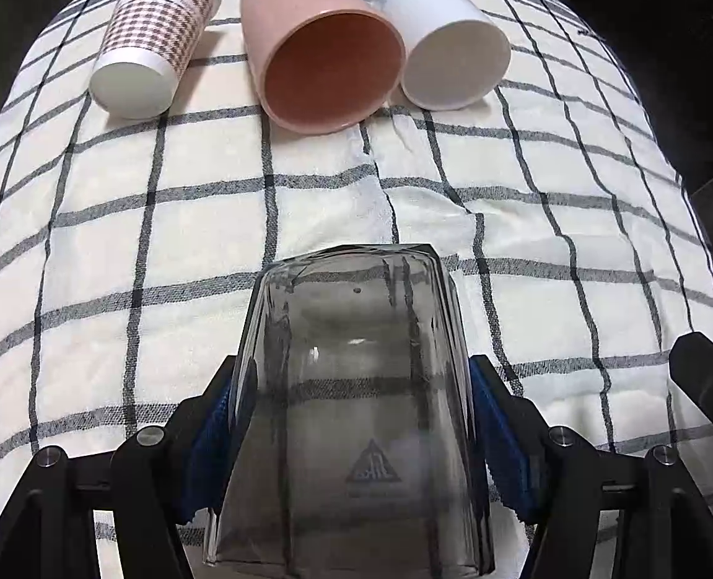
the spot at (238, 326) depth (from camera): 15.1 centimetres
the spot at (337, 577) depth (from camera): 6.9 centimetres
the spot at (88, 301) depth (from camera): 14.4 centimetres
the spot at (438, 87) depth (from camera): 19.1 centimetres
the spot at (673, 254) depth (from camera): 20.2 centimetres
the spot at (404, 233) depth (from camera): 17.3 centimetres
